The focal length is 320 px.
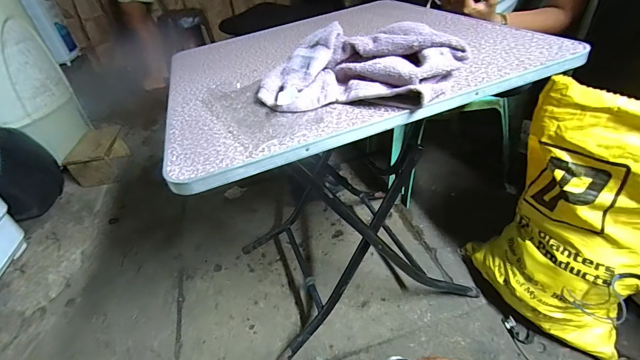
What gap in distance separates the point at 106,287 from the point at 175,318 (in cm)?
29.8

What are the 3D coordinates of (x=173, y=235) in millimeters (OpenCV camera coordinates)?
(-557, 212, 1232)

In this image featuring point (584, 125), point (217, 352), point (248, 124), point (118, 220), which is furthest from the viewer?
point (118, 220)

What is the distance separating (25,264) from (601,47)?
6.252ft

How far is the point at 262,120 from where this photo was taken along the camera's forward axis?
41.8 cm

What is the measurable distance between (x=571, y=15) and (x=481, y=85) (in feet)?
2.223

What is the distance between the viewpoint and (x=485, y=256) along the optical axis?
92.6 cm

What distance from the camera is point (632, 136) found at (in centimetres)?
58.8

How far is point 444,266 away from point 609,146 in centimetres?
54.5

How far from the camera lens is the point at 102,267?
3.684 feet

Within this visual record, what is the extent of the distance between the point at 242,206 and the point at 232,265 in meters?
0.287

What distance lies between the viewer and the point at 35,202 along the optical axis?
4.342ft

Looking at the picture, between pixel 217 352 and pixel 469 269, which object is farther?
pixel 469 269

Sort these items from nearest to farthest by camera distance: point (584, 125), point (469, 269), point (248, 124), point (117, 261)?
point (248, 124) → point (584, 125) → point (469, 269) → point (117, 261)

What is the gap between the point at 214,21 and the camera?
2537 millimetres

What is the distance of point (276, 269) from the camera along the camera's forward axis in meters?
1.056

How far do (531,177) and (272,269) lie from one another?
2.562ft

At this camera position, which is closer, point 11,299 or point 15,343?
point 15,343

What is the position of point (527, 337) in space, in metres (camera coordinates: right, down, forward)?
(0.531, 0.403, 0.826)

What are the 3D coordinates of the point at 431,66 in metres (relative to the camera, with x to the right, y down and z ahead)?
(0.129, -0.131, 0.375)

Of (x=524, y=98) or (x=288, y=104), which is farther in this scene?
(x=524, y=98)

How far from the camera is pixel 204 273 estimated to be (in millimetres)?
1059

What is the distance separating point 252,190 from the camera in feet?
4.429
